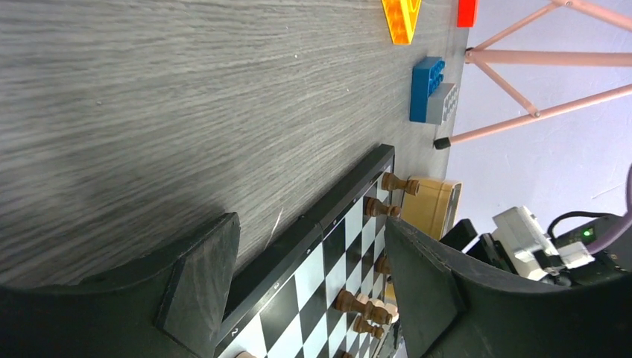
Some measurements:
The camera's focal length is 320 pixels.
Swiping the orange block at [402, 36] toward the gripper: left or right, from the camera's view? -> Left
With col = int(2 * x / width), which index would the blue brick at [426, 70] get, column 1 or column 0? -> Column 1
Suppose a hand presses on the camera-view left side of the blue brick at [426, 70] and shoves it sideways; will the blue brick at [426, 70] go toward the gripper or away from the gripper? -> Away from the gripper
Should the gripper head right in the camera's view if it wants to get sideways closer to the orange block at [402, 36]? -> Yes
